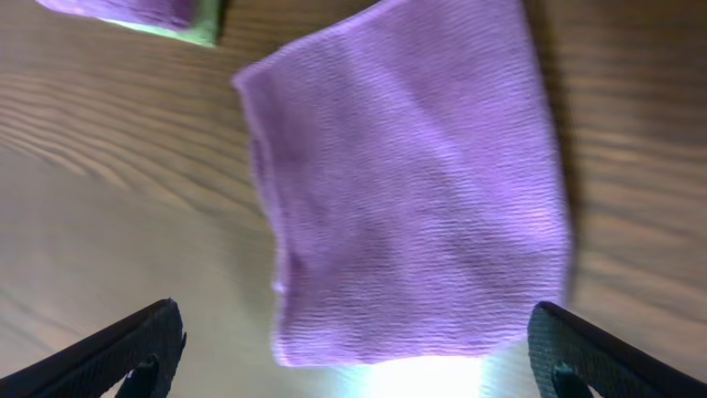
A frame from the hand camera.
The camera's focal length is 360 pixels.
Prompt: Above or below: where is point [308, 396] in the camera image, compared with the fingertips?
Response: In the camera image, point [308, 396] is below the fingertips.

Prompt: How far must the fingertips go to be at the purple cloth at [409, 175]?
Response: The fingertips are 9.4 centimeters from the purple cloth at [409, 175].

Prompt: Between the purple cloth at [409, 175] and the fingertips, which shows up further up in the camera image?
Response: In the camera image, the purple cloth at [409, 175] appears further up.

